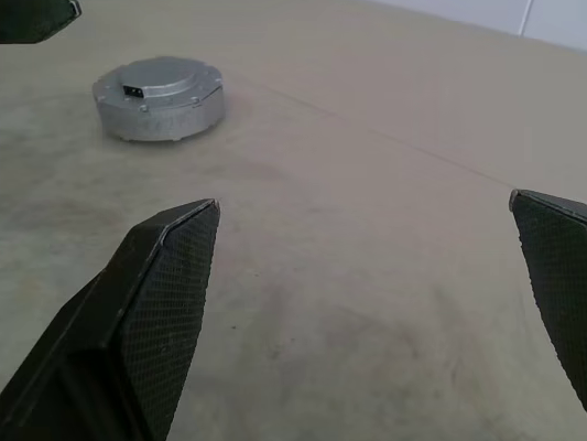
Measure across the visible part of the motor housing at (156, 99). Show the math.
True size ≈ 8.7 cm
Endpoints: (96, 105), (223, 93)
Size in pixels = sqrt((223 - 96)^2 + (105 - 93)^2) = 128 px
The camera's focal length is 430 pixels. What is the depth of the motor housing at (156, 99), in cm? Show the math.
Distance = focal length * true size / size in pixels = 430 * 8.7 / 128 = 29.2 cm
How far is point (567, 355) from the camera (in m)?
0.078
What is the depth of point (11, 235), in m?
0.230
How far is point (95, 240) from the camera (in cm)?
23.1
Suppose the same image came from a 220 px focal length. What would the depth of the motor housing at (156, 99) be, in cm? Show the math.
Distance = focal length * true size / size in pixels = 220 * 8.7 / 128 = 15.0 cm
